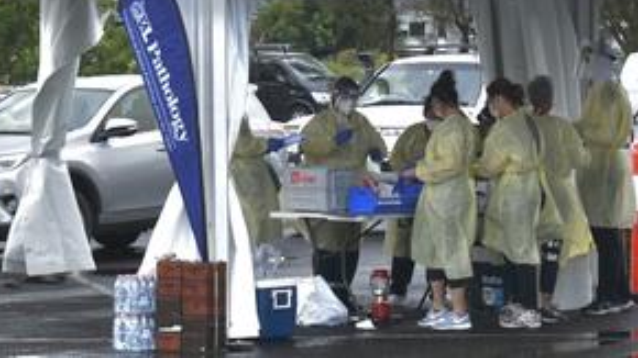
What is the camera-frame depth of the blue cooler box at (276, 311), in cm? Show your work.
Opposite edges: (276, 280), (276, 343)
True span across the line of sight ≈ 39.5 cm
Span in pixels = 343 − 280 = 63 px
Focal length ≈ 2510 px
Distance from the camera = focal length × true span ÷ span in pixels = 2510 × 39.5 ÷ 63 = 1573.7 cm
